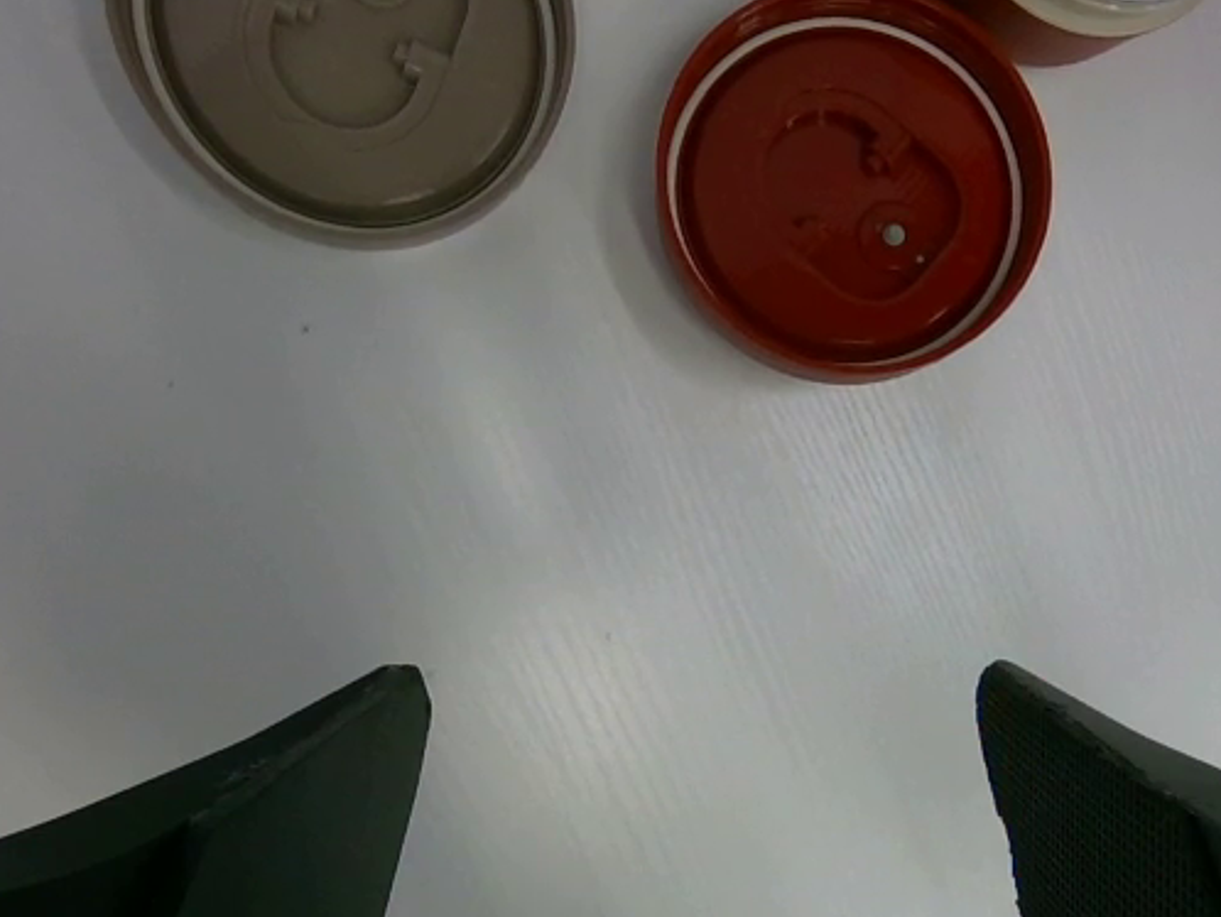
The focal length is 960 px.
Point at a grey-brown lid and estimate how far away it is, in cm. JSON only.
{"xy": [371, 109], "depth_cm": 26.1}
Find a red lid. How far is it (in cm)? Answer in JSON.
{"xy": [856, 158], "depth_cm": 28.9}
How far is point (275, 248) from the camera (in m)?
0.264
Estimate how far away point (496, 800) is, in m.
0.304
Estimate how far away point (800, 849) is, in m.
0.336
